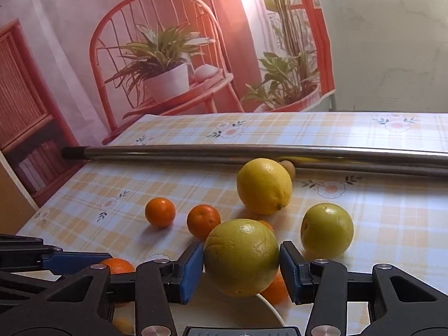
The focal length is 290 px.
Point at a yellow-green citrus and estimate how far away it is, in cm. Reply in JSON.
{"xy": [241, 257], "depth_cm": 12.4}
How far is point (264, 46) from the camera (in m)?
0.925
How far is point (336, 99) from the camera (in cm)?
125.8
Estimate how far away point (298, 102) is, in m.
1.092
